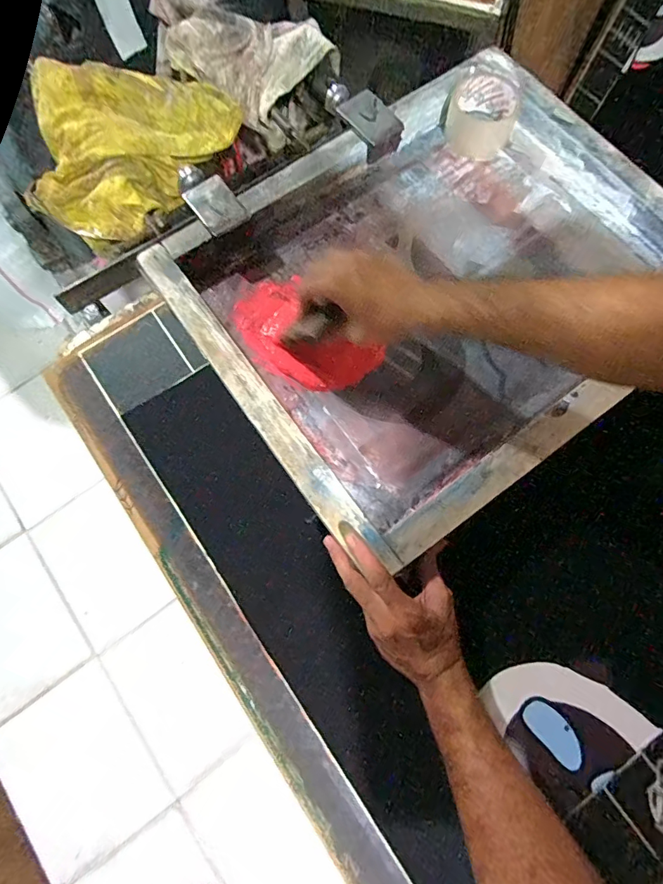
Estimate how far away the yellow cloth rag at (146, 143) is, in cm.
58.0
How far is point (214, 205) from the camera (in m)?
0.543
